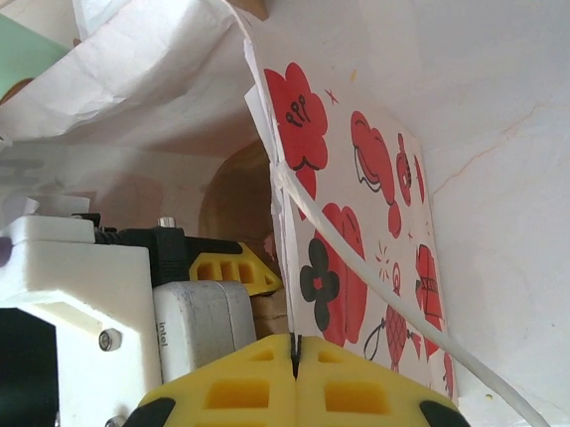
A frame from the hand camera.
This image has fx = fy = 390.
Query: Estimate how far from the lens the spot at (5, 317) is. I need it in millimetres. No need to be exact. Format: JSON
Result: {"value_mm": 132}
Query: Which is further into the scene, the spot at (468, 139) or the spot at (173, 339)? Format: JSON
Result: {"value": "spot at (468, 139)"}
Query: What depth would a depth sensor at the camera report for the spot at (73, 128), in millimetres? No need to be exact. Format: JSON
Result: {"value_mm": 169}
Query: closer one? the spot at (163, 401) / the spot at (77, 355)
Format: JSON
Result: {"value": "spot at (163, 401)"}
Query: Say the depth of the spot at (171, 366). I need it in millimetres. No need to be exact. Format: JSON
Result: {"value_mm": 90}
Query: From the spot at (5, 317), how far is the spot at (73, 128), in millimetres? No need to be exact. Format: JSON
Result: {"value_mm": 81}
